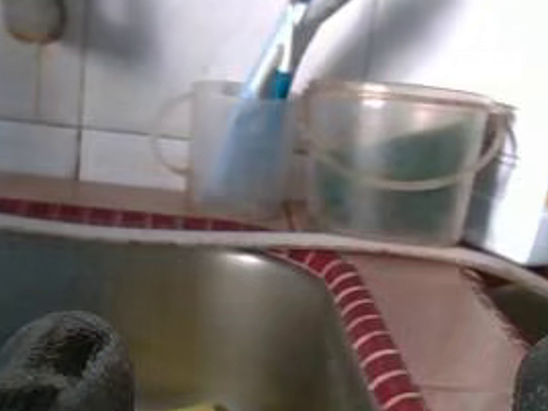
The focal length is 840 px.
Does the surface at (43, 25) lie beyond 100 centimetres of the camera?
no
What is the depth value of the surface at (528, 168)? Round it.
~51 centimetres
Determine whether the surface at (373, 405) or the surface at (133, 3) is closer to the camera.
the surface at (373, 405)
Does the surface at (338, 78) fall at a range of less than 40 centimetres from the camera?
no
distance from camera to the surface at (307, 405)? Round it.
~45 centimetres
